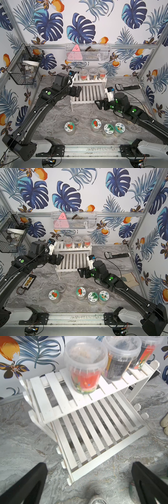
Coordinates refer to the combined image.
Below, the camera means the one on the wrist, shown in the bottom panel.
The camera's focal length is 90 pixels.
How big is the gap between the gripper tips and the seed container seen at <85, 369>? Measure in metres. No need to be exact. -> 0.11 metres
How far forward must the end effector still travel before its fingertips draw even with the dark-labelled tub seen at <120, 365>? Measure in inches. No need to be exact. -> 5 inches
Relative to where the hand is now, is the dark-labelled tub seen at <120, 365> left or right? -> right
